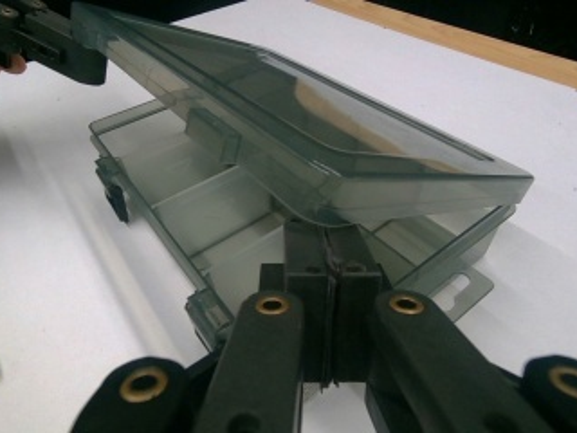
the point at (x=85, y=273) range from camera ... 8.0 in
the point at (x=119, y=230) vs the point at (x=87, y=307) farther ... The point at (x=119, y=230)
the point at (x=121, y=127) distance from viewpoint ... 9.3 in
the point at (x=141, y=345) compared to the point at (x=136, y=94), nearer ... The point at (x=141, y=345)
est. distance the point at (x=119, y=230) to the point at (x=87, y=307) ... 2.0 in
